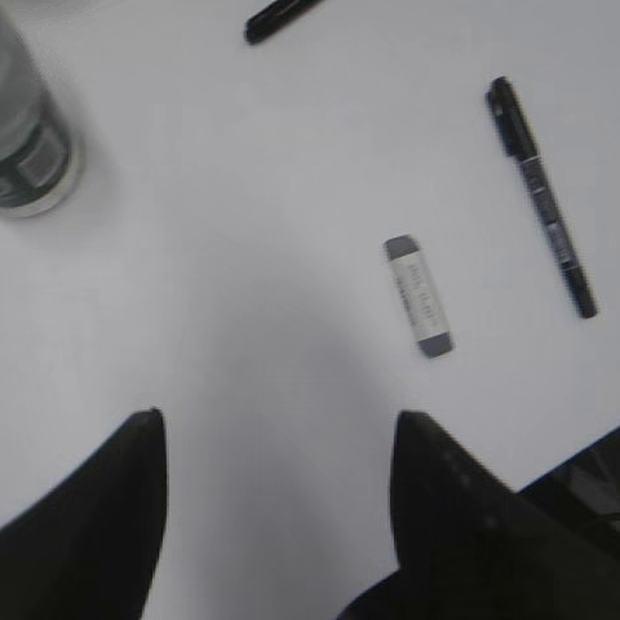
1. the move, not forward, that aims the claw at the pen located at column 516, row 134 in centimeters? Roughly is fine. Don't use digits.
Thirteen centimetres right, three centimetres up
2. how far do I still have to push forward to be even with the pen located at column 516, row 134
(in centimeters) Roughly is fine. Don't use digits.
Twenty-six centimetres
